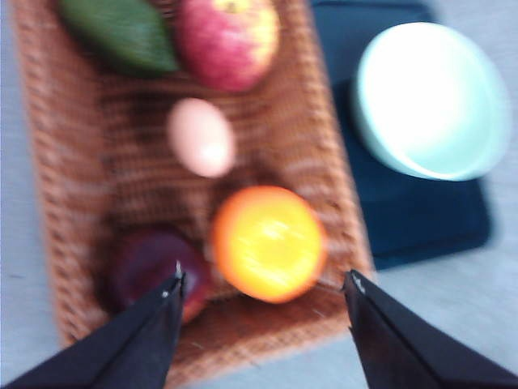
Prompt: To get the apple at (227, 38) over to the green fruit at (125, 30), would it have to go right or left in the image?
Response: left

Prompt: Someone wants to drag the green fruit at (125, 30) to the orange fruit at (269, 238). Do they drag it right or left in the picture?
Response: right

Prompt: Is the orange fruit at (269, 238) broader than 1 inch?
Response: yes

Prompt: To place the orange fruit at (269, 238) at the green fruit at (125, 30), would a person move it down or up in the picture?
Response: up

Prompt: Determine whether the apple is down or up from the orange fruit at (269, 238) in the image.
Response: up

